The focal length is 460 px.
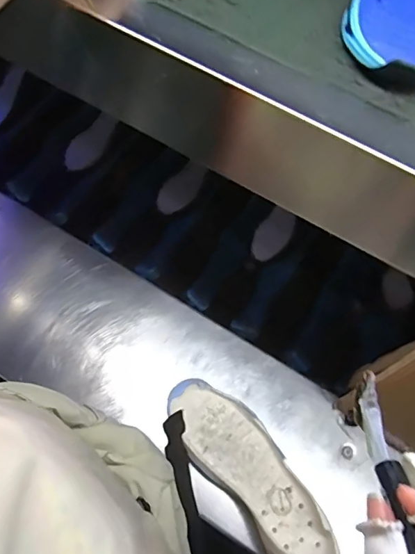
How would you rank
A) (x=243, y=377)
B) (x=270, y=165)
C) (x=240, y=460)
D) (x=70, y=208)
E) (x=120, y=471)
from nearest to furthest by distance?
(x=120, y=471) < (x=240, y=460) < (x=243, y=377) < (x=270, y=165) < (x=70, y=208)

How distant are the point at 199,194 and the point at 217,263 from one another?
0.132 m

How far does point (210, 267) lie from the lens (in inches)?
31.74

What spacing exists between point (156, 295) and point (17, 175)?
37.0 cm

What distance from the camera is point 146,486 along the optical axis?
0.443 meters

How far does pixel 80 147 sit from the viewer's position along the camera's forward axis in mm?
848

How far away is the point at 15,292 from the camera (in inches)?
27.14

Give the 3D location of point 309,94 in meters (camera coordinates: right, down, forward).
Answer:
(0.071, -0.128, 0.331)

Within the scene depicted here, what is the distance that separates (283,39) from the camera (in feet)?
1.161

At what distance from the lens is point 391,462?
263 millimetres

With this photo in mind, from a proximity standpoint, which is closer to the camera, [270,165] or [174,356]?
[174,356]

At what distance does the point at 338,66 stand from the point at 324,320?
510mm

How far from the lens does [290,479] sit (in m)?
0.597

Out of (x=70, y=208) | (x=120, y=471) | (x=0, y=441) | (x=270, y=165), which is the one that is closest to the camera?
(x=0, y=441)

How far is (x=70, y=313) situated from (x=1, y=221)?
0.671 feet

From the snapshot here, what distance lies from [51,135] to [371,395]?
77.3 centimetres

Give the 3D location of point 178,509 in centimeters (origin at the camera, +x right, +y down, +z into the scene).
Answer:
(-3.1, 24.0, 46.2)

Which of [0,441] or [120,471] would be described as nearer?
[0,441]

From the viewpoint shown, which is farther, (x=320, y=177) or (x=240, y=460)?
(x=320, y=177)

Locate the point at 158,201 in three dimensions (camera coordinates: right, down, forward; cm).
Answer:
(-9.0, -13.5, 82.7)

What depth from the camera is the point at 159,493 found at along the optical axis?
446 millimetres

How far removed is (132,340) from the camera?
26.48 inches

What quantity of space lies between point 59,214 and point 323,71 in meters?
0.580
